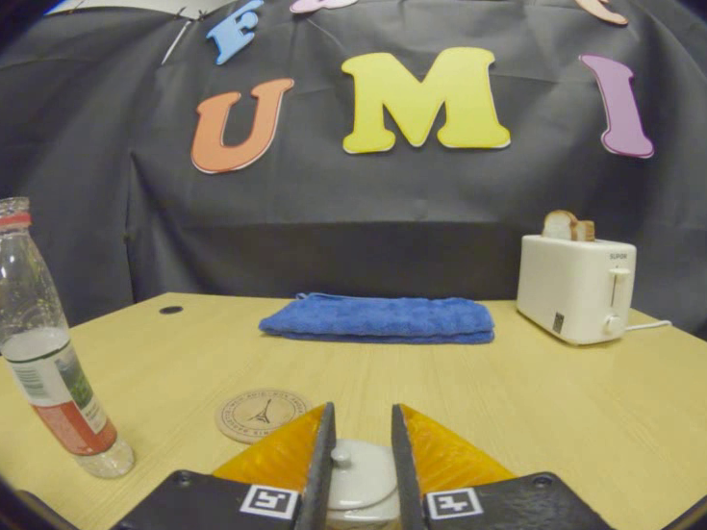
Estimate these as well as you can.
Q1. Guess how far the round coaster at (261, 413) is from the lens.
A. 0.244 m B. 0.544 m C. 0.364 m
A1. A.

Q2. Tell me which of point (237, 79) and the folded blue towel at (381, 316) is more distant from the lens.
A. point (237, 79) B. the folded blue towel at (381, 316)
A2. A.

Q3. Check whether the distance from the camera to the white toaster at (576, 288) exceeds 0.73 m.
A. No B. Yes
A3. A.

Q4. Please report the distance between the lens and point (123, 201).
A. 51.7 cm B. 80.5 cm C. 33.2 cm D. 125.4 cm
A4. B.

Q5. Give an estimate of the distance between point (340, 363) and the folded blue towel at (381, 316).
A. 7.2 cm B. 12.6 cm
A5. B.

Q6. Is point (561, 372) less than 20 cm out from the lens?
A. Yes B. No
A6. B.

